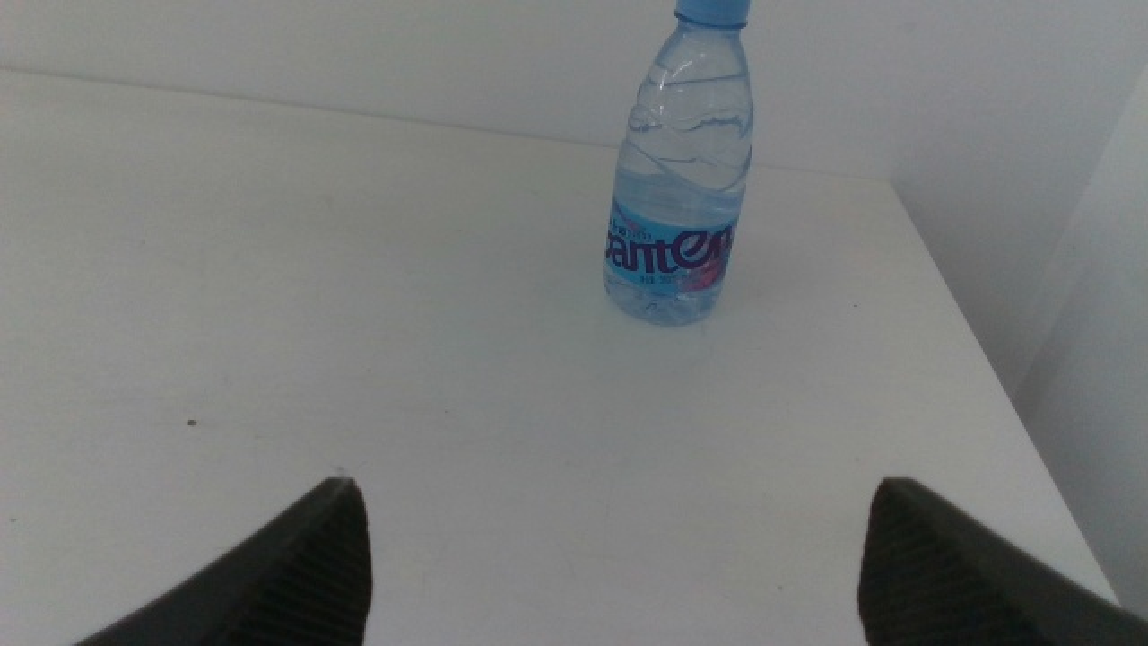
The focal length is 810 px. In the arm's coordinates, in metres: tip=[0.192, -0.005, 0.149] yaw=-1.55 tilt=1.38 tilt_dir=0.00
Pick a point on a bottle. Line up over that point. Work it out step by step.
Bottle: pixel (684, 155)
Spot straight below the gripper: below the image
Error right in the image ≈ 0.050 m
Error up in the image ≈ 0.286 m
Image right, in the arm's axes = (cos(yaw), sin(yaw)) = (cos(-1.55), sin(-1.55)) = (0.021, -1.000)
Image up, in the arm's axes = (-sin(yaw), cos(yaw)) = (1.000, 0.021)
Move = error right × image right + error up × image up = 0.050 × (0.021, -1.000) + 0.286 × (1.000, 0.021) = (0.287, -0.044) m
Goal = tip + move = (0.192, -0.005) + (0.287, -0.044) = (0.479, -0.049) m
Length of the move = √(0.287² + (-0.044)²) = 0.290 m
Lined up before the move (within 0.02 m)? 0.290 ≥ 0.02, so no
